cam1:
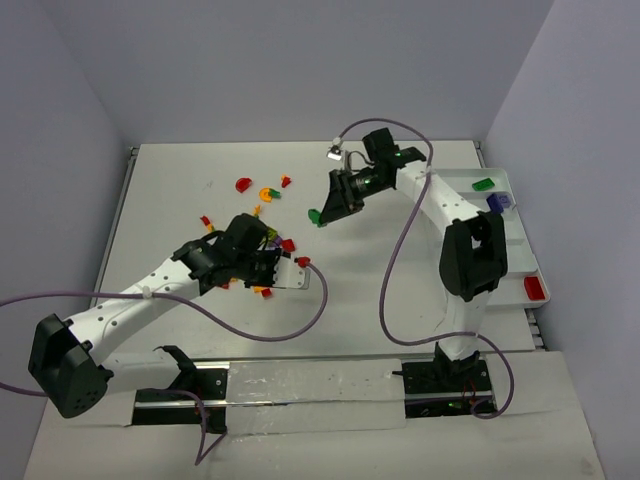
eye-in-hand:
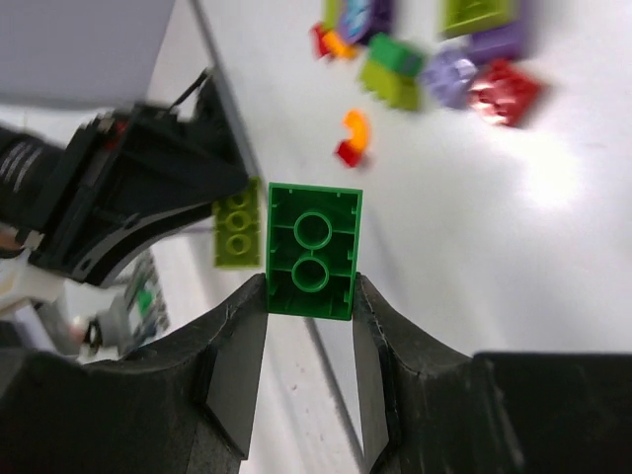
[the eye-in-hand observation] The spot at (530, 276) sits 25.6 cm from the camera.
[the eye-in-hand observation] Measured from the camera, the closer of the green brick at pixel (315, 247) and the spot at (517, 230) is the green brick at pixel (315, 247).
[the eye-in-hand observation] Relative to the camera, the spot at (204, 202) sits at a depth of 24.9 cm.
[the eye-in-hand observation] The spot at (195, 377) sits 6.5 cm from the camera.
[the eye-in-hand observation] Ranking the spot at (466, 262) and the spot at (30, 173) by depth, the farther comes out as the spot at (466, 262).
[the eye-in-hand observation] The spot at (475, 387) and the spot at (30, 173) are 26.3 cm apart.
